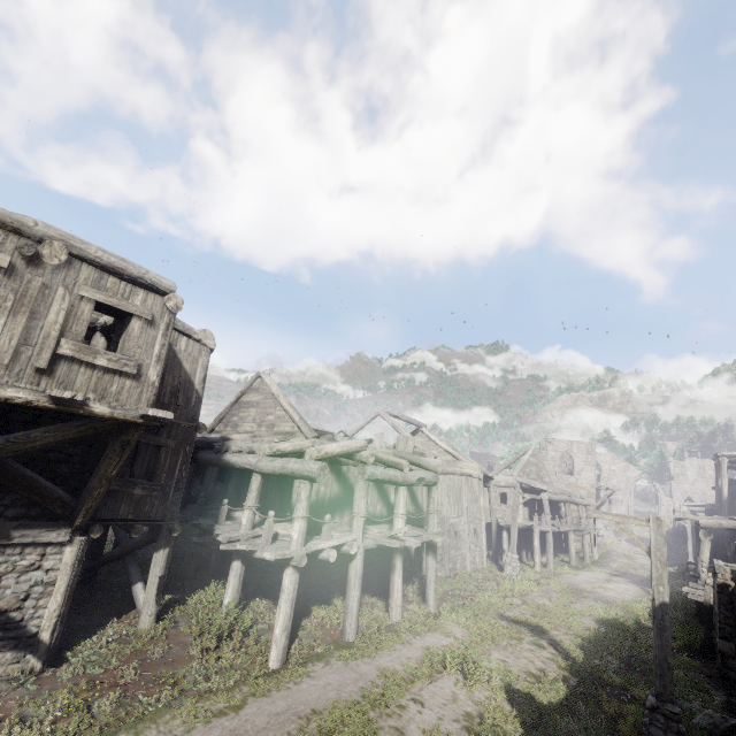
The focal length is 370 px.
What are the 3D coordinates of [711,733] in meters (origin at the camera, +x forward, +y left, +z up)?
(8.73, -8.15, -8.67)

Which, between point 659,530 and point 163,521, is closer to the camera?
point 659,530

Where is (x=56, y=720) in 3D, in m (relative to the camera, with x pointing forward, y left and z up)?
(6.62, 5.60, -6.35)

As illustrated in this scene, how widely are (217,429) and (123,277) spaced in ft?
41.3

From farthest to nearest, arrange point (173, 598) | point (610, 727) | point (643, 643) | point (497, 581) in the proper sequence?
point (497, 581), point (643, 643), point (173, 598), point (610, 727)

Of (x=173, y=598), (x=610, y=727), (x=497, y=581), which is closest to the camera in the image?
(x=610, y=727)

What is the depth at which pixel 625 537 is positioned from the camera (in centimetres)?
4672

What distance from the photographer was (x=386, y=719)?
7.39 m

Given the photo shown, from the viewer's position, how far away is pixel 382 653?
9.79m

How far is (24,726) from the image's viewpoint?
643cm

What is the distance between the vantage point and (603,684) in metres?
10.2

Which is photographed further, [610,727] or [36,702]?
[610,727]

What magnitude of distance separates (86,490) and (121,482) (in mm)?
1228

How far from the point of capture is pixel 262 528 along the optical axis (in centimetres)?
1180

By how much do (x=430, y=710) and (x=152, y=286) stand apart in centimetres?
1098

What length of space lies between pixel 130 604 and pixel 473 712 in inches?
387

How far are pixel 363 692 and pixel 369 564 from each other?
6870mm

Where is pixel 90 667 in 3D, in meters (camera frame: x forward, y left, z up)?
(8.03, 6.06, -6.54)

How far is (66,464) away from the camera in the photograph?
8492 millimetres

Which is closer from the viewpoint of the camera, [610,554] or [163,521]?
[163,521]

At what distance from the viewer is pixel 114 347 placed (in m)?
9.53

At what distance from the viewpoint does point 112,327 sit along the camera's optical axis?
10.7m

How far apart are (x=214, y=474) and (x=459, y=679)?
1274 centimetres
